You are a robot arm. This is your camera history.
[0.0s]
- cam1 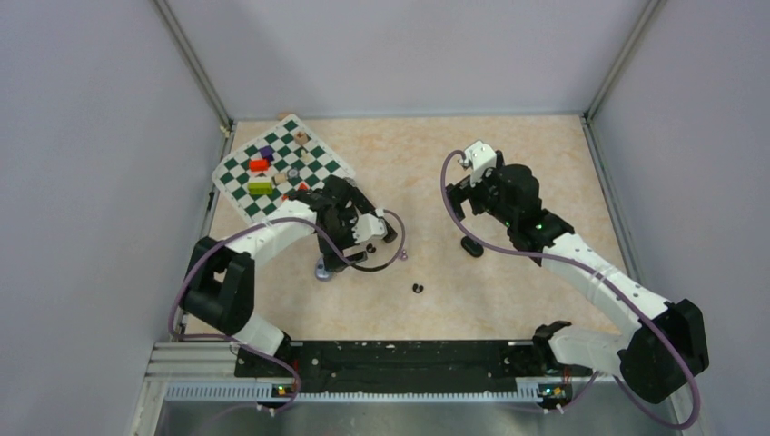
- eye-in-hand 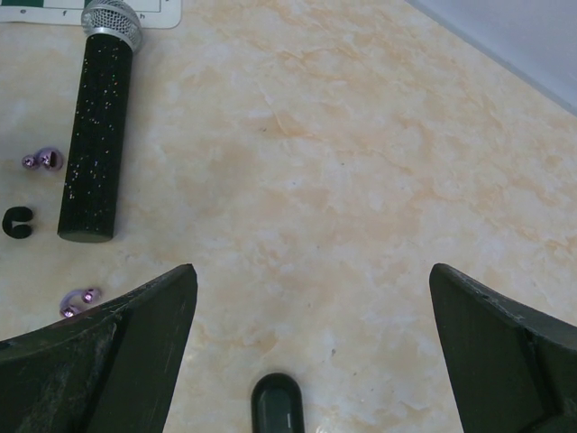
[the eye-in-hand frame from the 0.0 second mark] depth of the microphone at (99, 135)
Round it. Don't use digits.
thirteen inches
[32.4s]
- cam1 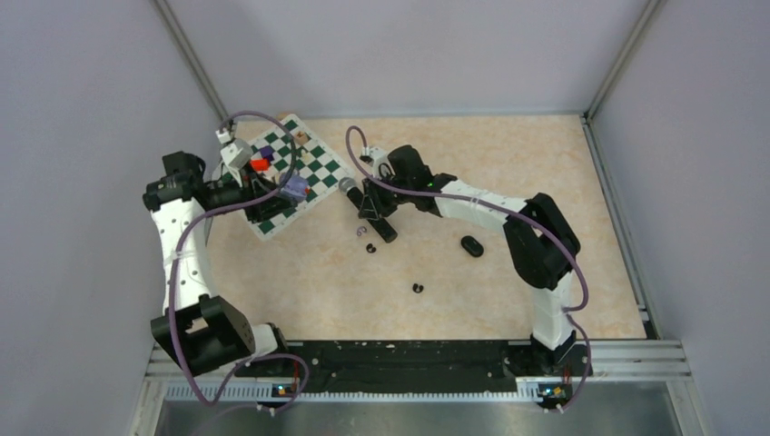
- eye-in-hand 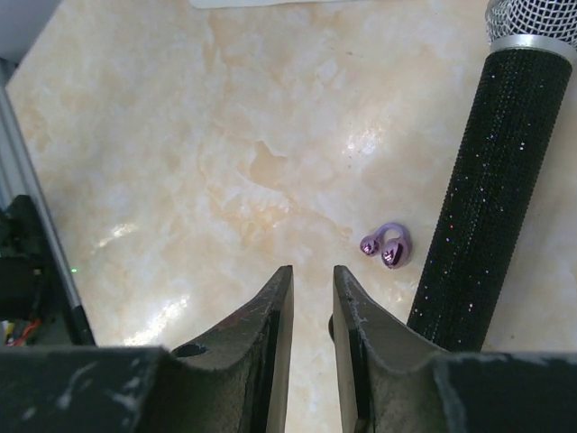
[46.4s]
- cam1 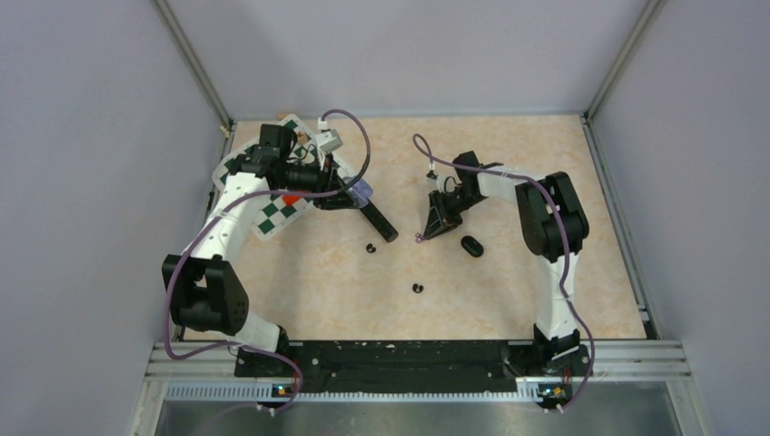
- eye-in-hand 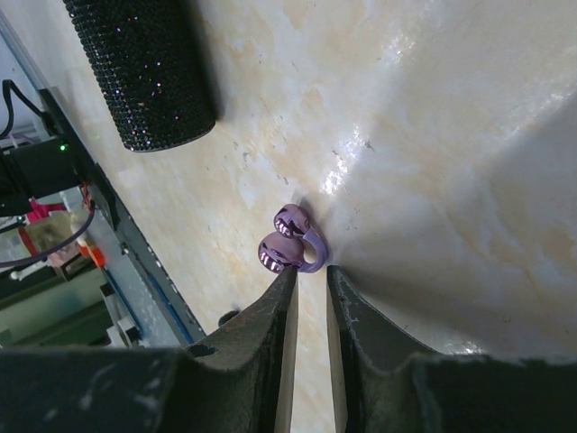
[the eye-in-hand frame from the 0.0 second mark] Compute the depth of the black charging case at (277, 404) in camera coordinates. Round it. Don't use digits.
twelve inches
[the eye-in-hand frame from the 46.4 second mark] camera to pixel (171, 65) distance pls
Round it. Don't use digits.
six inches
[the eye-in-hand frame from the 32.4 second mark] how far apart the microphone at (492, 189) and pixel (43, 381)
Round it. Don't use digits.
seven inches
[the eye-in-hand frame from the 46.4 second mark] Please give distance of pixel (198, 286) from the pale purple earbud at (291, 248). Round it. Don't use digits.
eight inches
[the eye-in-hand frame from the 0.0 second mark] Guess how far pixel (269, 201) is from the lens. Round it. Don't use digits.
fifteen inches
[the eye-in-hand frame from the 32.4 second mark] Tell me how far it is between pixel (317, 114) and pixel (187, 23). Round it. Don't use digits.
six inches
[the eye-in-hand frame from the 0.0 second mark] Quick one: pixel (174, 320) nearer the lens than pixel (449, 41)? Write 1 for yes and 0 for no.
1
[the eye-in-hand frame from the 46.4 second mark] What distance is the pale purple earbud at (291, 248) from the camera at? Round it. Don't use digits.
six inches
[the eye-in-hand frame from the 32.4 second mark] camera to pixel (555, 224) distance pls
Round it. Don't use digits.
seven inches
